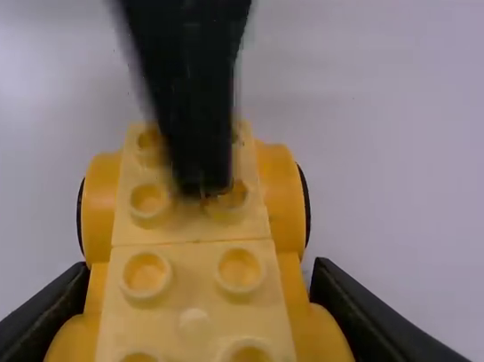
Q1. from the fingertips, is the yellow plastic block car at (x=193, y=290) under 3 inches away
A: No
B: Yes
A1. B: Yes

